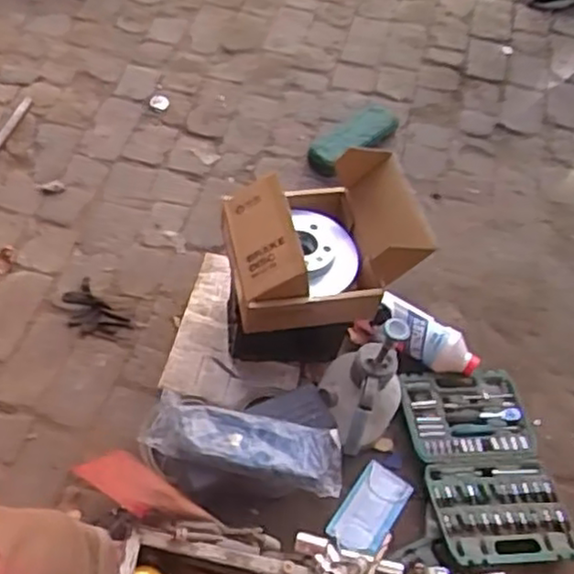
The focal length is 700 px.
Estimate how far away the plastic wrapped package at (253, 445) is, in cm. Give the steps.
Edge pixels: (140, 433), (341, 478)
Physical size ≈ 33.9 cm
Size in the image = √((341 − 140)² + (478 − 433)²) = 206 px
Distance from the camera = focal length × physical size / size in the image = 700 × 33.9 / 206 = 115.2 cm
